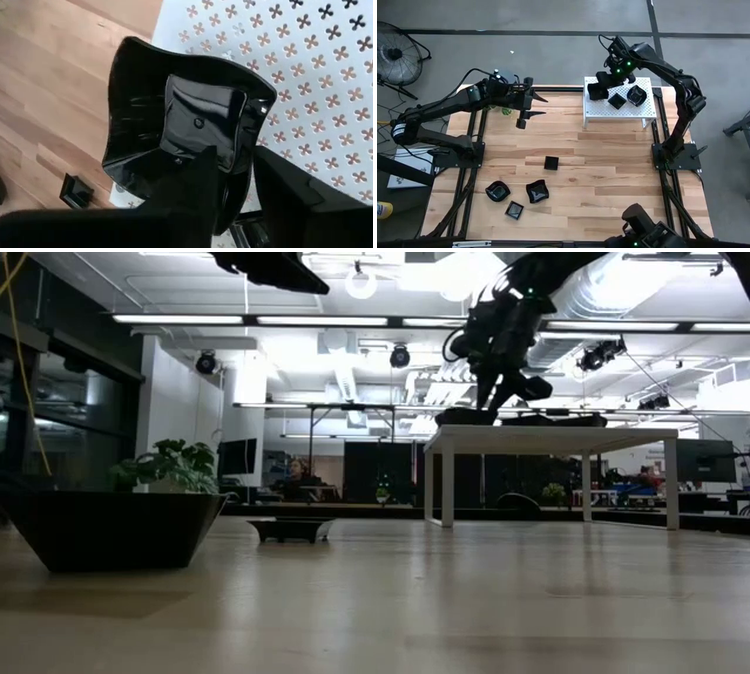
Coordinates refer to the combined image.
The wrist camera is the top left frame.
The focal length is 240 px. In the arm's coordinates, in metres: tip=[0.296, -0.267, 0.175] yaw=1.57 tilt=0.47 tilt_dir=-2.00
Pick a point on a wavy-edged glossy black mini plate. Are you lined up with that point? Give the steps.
Wavy-edged glossy black mini plate: at (173, 128)
Going straight down, the gripper lands at: (244, 148)
Gap right in the picture ≈ -0.042 m
Gap up in the picture ≈ 0.005 m
Picture right, in the arm's axes = (cos(yaw), sin(yaw)) = (cos(1.57), sin(1.57)) = (0.001, 1.000)
Picture up, in the arm's axes = (-sin(yaw), cos(yaw)) = (-1.000, 0.001)
Move = gap right × picture right + gap up × picture up = -0.042 × (0.001, 1.000) + 0.005 × (-1.000, 0.001) = (-0.005, -0.042) m
Target = tip + move = (0.296, -0.267) + (-0.005, -0.042) = (0.291, -0.309) m
Length of the move = √((-0.005)² + (-0.042)²) = 0.042 m
Lined up (within 0.02 m)? 0.042 ≥ 0.02, so no
